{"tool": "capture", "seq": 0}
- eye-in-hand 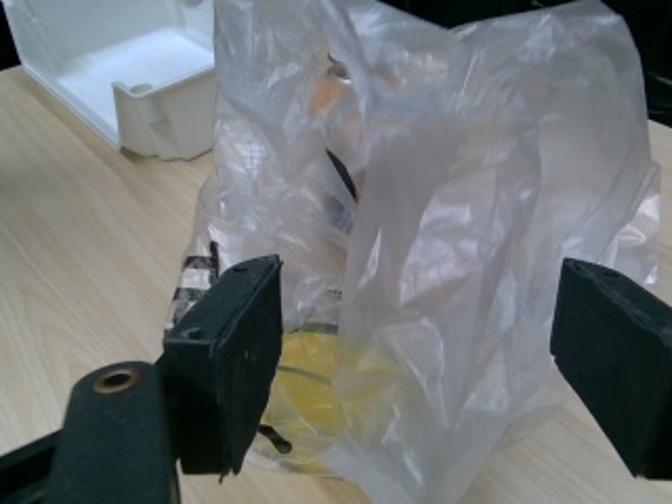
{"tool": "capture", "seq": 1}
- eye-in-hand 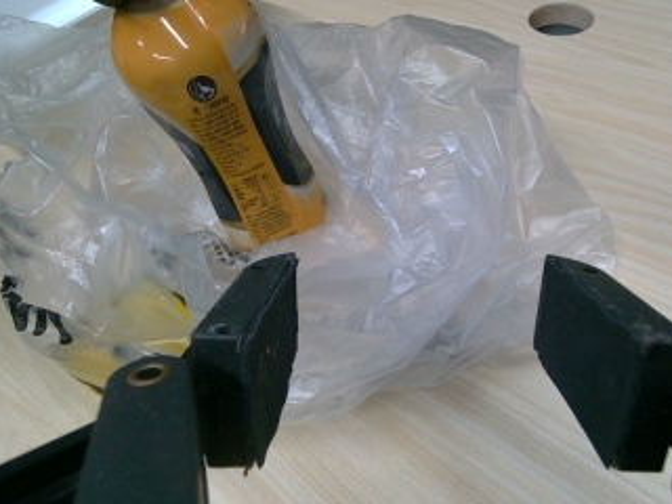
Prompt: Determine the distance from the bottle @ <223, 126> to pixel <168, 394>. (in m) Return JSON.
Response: {"value_m": 0.147}

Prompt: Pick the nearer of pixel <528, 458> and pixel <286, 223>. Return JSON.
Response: {"value": "pixel <528, 458>"}

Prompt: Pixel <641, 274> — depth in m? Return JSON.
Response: {"value_m": 0.213}

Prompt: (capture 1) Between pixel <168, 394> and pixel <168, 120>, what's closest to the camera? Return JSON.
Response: {"value": "pixel <168, 394>"}

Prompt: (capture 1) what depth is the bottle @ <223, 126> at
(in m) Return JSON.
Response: {"value_m": 0.190}

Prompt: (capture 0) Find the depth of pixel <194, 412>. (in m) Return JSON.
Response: {"value_m": 0.070}

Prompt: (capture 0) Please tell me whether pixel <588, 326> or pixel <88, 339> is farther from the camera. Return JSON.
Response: {"value": "pixel <88, 339>"}

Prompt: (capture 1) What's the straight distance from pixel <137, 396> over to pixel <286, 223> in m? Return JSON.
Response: {"value_m": 0.166}

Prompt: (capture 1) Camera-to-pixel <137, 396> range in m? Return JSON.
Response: {"value_m": 0.063}

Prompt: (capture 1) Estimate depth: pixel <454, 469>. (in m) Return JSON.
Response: {"value_m": 0.184}

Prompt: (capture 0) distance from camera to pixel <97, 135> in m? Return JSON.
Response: {"value_m": 0.473}

